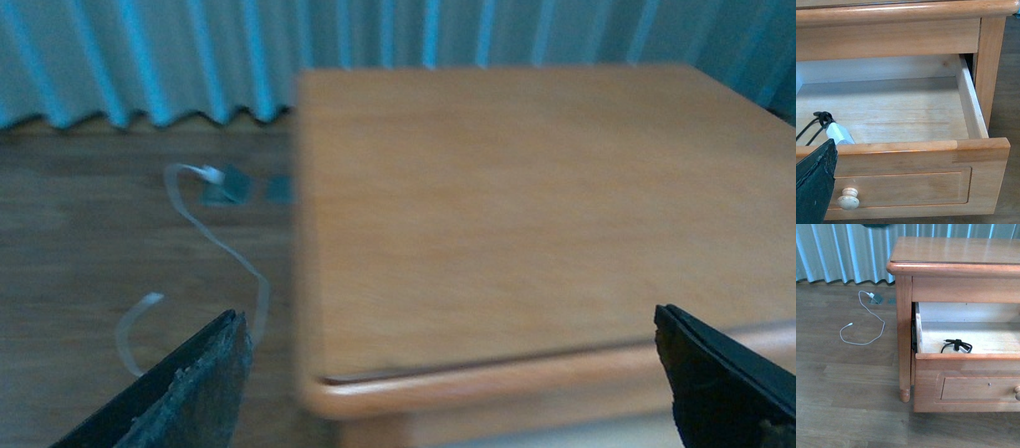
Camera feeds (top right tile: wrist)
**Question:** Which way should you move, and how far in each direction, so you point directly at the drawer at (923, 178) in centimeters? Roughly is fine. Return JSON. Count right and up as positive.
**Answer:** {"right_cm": 0, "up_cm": -17}

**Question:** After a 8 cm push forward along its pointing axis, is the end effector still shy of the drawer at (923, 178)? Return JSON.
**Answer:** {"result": true}

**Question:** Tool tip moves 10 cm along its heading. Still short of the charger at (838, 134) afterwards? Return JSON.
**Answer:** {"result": true}

